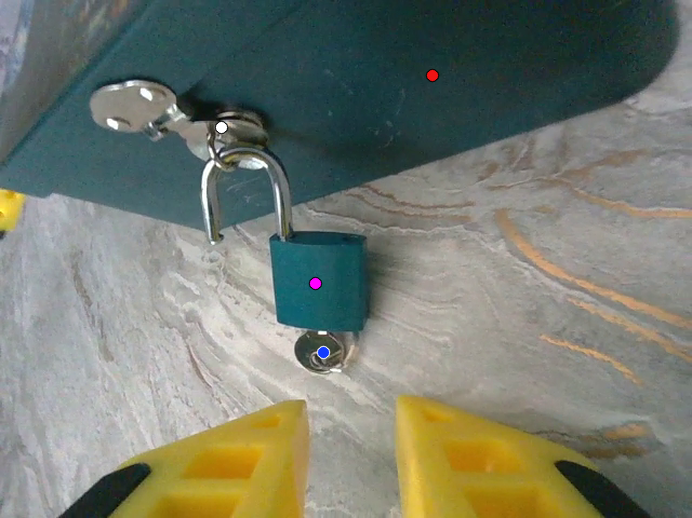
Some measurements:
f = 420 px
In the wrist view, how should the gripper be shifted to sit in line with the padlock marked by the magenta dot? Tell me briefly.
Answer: Translate 0.9 cm left and 2.2 cm up.
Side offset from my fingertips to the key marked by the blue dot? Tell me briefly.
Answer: Maybe 0.8 cm left.
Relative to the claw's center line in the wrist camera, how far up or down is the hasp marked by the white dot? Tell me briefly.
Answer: 5.9 cm up relative to the gripper axis.
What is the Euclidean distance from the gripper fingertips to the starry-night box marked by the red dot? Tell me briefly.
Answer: Around 7.3 cm, I'd say.
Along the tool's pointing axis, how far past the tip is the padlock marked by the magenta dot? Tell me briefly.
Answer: Looks like 2.3 cm.
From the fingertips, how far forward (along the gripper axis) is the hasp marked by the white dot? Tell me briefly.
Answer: 2.4 cm from the fingertips.
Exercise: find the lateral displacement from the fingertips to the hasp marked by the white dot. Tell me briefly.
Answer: My estimate is 2.8 cm left.
